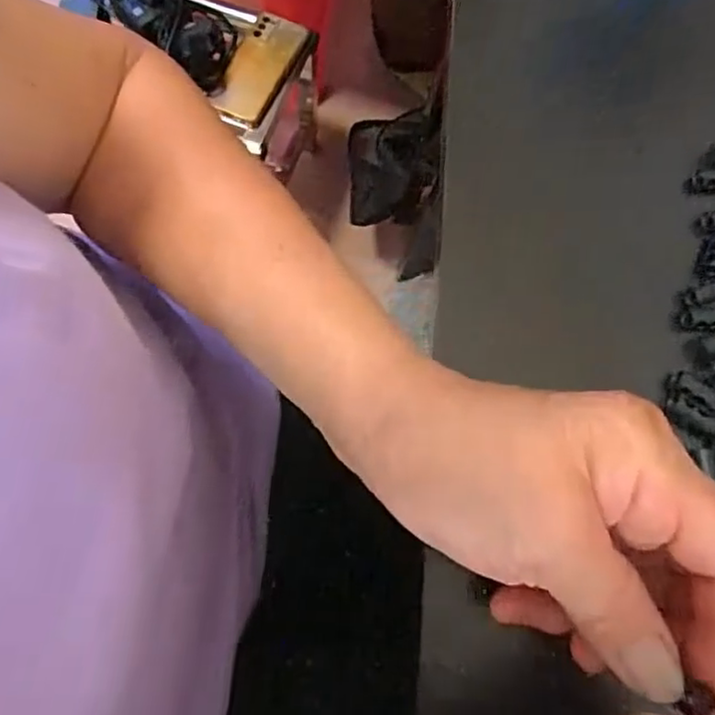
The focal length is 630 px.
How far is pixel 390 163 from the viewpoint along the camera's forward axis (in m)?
0.760

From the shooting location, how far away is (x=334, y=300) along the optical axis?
234 mm

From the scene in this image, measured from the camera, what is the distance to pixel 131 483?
227 millimetres

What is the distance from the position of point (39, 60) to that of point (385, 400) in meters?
0.187

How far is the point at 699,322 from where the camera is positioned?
0.264 meters

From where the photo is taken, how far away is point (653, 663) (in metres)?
0.200

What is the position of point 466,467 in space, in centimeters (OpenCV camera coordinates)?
(3.2, 2.9, 19.0)

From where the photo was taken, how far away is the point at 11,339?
0.187 metres

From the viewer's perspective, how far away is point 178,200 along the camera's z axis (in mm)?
253

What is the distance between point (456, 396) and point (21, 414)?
0.128 meters

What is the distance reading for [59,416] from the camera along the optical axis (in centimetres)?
20.2

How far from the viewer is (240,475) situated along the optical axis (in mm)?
326

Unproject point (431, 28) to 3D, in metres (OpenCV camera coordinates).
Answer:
(0.110, -0.484, 0.848)

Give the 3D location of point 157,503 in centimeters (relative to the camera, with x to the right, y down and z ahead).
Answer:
(-7.0, 4.8, 24.1)
